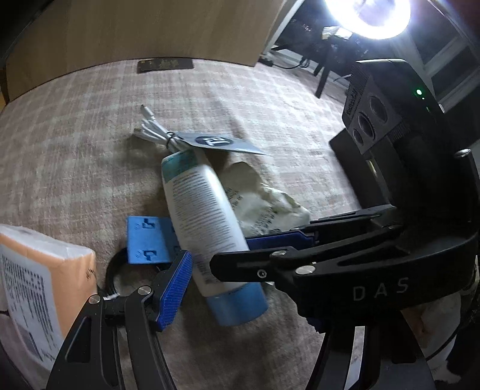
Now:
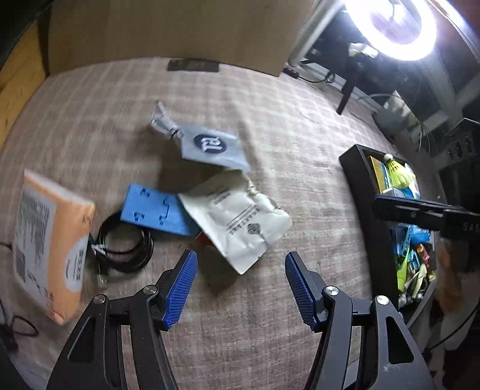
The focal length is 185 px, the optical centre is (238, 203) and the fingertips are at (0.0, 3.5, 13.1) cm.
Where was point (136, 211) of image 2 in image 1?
[145, 248]
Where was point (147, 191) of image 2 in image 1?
[151, 221]
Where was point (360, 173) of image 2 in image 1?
[353, 155]
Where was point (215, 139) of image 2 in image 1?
[217, 137]
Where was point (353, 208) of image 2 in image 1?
[352, 191]
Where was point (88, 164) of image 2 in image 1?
[69, 197]
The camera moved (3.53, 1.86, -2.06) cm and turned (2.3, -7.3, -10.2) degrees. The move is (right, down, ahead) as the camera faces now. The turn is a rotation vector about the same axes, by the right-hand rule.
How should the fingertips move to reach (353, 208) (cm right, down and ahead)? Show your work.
Same point in image 1: (352, 191)
Lens distortion: noticeable, but triangulation still works here
With the camera's turn undone = (352, 191) rotated by (-2.3, 7.3, 10.2) degrees = (387, 222)
Shift in x = 387 − 353 = 34 px
Pixels from centre = 387 − 238 = 149 px
Depth = (focal length × move right − pixels from centre × move ahead) ÷ shift = (185 × 3.53 − 149 × (-2.06)) ÷ 34 = (653.05 − (-306.94)) ÷ 34 = 959.99 ÷ 34 = 28.2 cm
Right of the camera ≈ 20.4 cm
Down from the camera ≈ 1.0 cm
From the fingertips = (right, down, depth) − fingertips = (20.4, 1.0, 28.2) − (0.0, 3.5, 13.1) = (20.4, -2.5, 15.1) cm
Between the fingers? no
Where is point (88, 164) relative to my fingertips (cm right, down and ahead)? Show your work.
Same point in image 1: (69, 197)
Lens distortion: noticeable, but triangulation still works here
With the camera's turn undone = (69, 197) rotated by (-2.3, 7.3, 10.2) degrees = (111, 180)
Shift in x = 111 − 88 = 23 px
Pixels from centre = 111 − 238 = -127 px
Depth = (focal length × move right − pixels from centre × move ahead) ÷ shift = (185 × 3.53 − (-127) × (-2.06)) ÷ 23 = (653.05 − 261.62) ÷ 23 = 391.43 ÷ 23 = 17.0 cm
Right of the camera ≈ -18.6 cm
Down from the camera ≈ -4.8 cm
From the fingertips = (right, down, depth) − fingertips = (-18.6, -4.8, 17.0) − (0.0, 3.5, 13.1) = (-18.6, -8.3, 3.9) cm
Between the fingers? no
